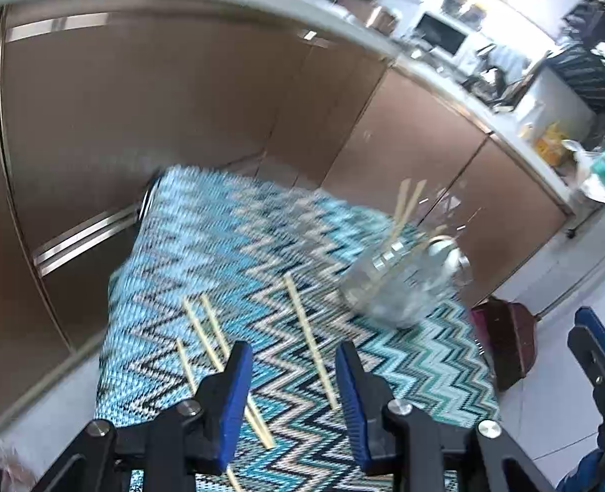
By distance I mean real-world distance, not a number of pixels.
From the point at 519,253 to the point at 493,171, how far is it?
35.9cm

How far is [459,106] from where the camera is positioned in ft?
3.084

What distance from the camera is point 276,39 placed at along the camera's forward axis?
458mm

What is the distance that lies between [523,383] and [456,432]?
1044 millimetres

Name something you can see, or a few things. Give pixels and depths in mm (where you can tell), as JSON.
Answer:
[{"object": "glass jar", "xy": [405, 277]}, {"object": "zigzag-patterned tabletop", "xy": [299, 252], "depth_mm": 478}]

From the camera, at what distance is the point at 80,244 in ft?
1.277

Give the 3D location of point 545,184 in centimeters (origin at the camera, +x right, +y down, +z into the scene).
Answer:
(91.0, -25.0, 87.1)

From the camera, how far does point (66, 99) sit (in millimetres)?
233

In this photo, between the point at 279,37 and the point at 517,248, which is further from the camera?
the point at 517,248

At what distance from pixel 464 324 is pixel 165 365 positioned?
1.746ft

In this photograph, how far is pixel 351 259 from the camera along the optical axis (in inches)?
20.53

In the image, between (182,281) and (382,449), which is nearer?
(382,449)

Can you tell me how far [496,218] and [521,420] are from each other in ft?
2.472

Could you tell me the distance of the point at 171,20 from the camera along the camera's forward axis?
0.899 ft

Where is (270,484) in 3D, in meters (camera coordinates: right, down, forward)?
(-0.031, 0.233, 0.235)

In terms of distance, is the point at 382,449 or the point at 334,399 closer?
the point at 382,449

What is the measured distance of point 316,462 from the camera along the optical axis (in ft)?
0.877

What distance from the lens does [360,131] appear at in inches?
46.81
